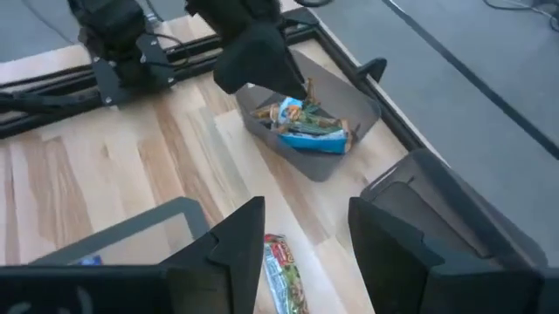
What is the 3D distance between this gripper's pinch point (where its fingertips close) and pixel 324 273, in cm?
30.8

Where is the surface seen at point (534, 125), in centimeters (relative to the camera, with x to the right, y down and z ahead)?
(151.4, -20.3, 167.3)

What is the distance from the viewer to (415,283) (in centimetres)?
6.3

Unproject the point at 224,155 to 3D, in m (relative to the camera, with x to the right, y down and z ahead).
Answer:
(-0.092, -0.006, 0.461)

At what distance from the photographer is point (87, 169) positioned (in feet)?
1.437

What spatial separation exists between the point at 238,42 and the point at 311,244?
284 mm

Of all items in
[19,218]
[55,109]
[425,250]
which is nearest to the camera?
[425,250]

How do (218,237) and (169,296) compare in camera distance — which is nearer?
(169,296)

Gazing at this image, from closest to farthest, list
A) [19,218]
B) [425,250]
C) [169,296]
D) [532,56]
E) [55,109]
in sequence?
[169,296] < [425,250] < [19,218] < [55,109] < [532,56]

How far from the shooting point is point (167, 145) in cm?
46.6

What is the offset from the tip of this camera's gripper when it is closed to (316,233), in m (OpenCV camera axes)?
(0.041, 0.088, 0.298)

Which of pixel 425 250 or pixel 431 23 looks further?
pixel 431 23

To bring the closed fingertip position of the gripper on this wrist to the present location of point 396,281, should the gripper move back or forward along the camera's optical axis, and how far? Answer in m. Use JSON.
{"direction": "back", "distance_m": 0.038}

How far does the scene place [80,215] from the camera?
40.3cm

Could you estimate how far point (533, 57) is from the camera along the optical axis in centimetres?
196.3

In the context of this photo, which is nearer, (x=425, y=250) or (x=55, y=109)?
(x=425, y=250)

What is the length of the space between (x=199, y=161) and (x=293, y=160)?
151mm

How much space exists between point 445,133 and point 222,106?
152.1 cm

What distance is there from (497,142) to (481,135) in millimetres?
89

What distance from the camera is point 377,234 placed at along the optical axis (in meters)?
0.081

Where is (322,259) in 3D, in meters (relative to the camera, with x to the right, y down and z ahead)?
(0.058, 0.138, 0.390)

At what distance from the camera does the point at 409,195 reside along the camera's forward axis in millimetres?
440

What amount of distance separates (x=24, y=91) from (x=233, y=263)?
0.618m

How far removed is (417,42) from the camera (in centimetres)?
198.2

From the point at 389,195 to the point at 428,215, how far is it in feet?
0.207

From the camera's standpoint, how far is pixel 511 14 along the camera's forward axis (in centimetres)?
218.7

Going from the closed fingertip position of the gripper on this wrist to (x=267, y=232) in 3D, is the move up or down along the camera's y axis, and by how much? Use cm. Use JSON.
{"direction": "down", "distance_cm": 8.6}
